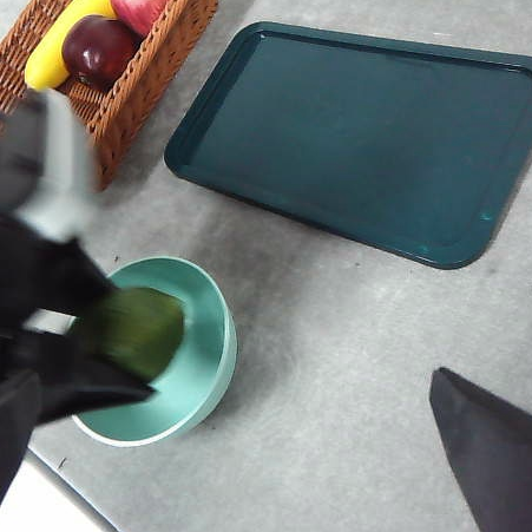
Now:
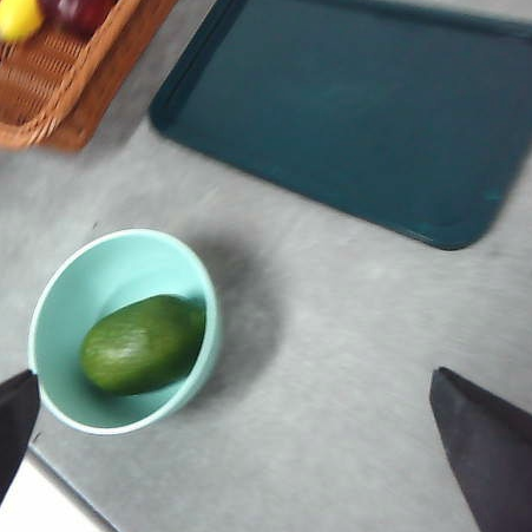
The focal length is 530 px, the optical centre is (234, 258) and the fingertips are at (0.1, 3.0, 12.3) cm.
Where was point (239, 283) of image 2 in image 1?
[250, 308]
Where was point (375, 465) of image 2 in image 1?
[384, 477]
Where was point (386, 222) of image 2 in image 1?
[388, 245]
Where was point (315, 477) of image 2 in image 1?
[327, 490]
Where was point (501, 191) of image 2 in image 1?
[496, 212]
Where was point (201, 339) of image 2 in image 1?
[217, 359]
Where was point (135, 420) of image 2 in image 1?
[153, 434]
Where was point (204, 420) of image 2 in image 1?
[221, 440]
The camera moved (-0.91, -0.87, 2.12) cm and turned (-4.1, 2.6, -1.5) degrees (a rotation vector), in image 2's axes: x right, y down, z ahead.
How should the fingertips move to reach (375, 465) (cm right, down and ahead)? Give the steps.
In image 1: (384, 477)
Lens distortion: small
Corrected for the turn = (384, 477) rotated by (4.1, -2.6, 1.5) degrees = (350, 435)
Disparity in y = 435 - 465 = -30 px
Pixels from centre = 435 - 258 = 177 px
Depth = (focal length * move down - pixels from centre * move ahead) / disparity = (530 * (-0.87) - 177 * 2.12) / (-30) = (-461.1 - 375.24) / (-30) = -836.34 / (-30) = 27.9 cm
Right of the camera = (x - centre x) * depth / focal length = (375 - 234) * 27.9 / 530 = 7.4 cm
Down from the camera = (y - centre y) * depth / focal length = (465 - 258) * 27.9 / 530 = 10.9 cm
Offset = (right, down, depth) - fingertips = (7.4, 10.9, 27.9) - (0.1, 3.0, 12.3) = (7.3, 7.9, 15.6) cm
Would the fingertips close on that exact spot? no
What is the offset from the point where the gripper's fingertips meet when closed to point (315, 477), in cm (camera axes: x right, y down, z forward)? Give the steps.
In image 1: (327, 490)
Lens distortion: small
Corrected for the turn = (327, 490) rotated by (4.1, -2.6, 1.5) degrees = (295, 447)
Disparity in y = 447 - 477 = -30 px
Pixels from centre = 447 - 258 = 189 px
Depth = (focal length * move down - pixels from centre * move ahead) / disparity = (530 * (-0.87) - 189 * 2.12) / (-30) = (-461.1 - 400.68) / (-30) = -861.78 / (-30) = 28.7 cm
Right of the camera = (x - centre x) * depth / focal length = (315 - 234) * 28.7 / 530 = 4.4 cm
Down from the camera = (y - centre y) * depth / focal length = (477 - 258) * 28.7 / 530 = 11.9 cm
Offset = (right, down, depth) - fingertips = (4.4, 11.9, 28.7) - (0.1, 3.0, 12.3) = (4.3, 8.9, 16.4) cm
Would the fingertips close on that exact spot? no
